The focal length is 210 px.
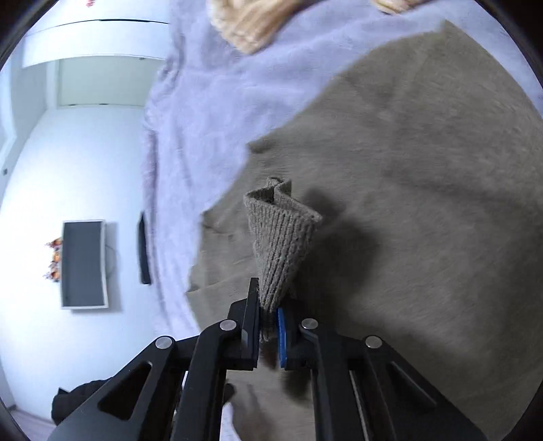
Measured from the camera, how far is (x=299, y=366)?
6.3 centimetres

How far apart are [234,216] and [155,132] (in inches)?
35.40

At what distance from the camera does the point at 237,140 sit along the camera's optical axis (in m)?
0.21

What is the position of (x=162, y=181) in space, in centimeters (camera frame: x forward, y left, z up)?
(55.1, 31.0, 14.8)

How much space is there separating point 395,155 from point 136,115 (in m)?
2.86

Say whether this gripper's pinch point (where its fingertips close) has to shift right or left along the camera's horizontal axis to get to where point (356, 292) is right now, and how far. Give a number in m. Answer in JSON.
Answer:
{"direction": "right", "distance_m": 0.050}

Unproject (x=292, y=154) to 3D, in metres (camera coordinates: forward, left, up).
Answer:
(0.144, -0.019, 0.056)

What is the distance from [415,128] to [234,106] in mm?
207

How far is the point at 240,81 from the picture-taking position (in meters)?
0.21

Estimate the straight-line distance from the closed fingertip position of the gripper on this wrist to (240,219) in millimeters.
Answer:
84

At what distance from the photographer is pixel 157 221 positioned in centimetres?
59.2

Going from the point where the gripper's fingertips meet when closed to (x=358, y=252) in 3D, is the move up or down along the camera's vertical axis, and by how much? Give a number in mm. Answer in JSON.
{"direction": "up", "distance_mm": 25}

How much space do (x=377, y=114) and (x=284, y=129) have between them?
0.245 ft

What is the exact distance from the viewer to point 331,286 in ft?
0.40

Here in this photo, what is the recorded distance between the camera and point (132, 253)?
1.45 m

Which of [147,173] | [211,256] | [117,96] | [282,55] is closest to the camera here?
[282,55]

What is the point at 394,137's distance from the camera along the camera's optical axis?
8.1 cm

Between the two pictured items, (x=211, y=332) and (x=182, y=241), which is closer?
(x=211, y=332)

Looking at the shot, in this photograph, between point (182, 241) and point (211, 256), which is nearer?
point (211, 256)

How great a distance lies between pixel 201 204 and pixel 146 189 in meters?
0.56

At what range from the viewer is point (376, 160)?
0.09m

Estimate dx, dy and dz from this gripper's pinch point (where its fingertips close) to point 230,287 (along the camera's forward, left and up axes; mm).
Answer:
(80, 39, -22)

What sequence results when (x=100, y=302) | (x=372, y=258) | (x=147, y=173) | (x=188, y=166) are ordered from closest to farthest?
(x=372, y=258) → (x=188, y=166) → (x=147, y=173) → (x=100, y=302)

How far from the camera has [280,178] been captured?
0.15m

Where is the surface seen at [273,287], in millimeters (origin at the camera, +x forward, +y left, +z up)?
(90, -3, -25)

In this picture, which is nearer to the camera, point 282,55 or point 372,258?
point 372,258
